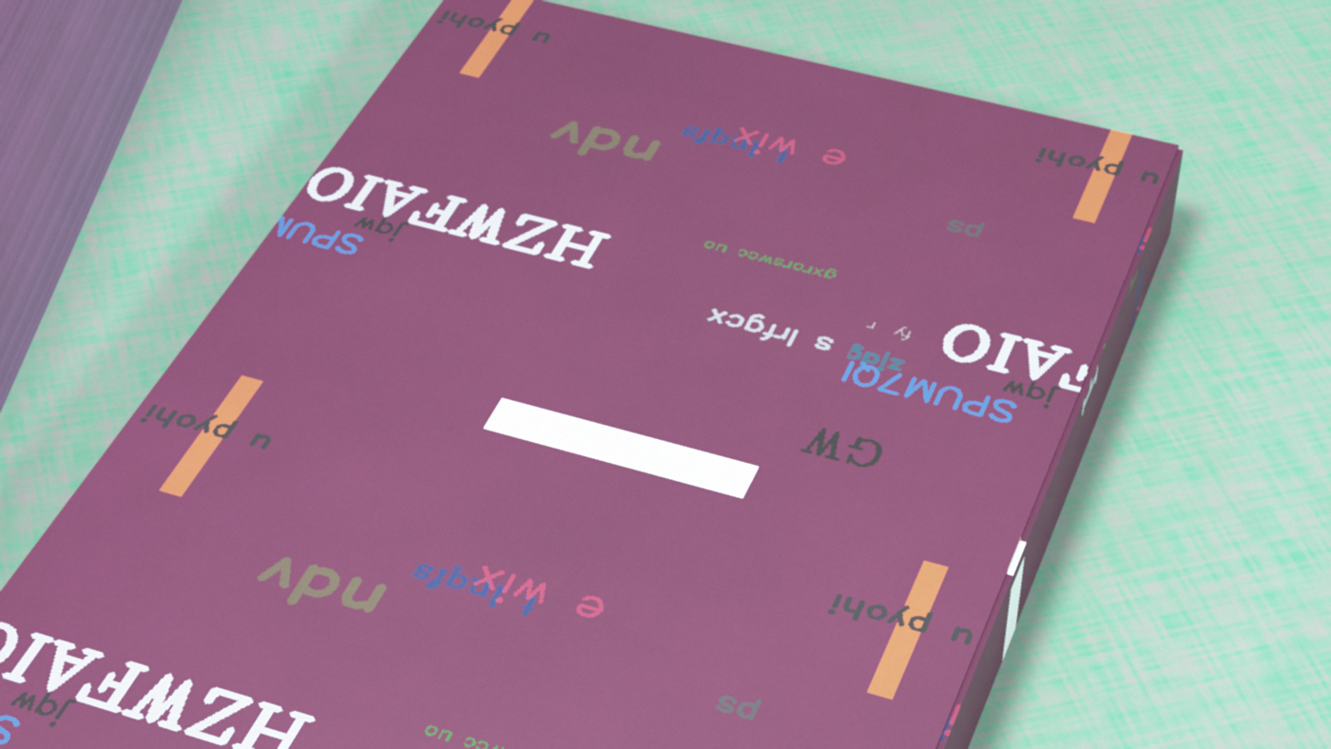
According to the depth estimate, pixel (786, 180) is 557 mm from the camera.
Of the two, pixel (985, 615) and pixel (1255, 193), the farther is pixel (1255, 193).
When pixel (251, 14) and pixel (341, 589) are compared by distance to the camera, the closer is pixel (341, 589).
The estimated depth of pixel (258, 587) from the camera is 478 mm.
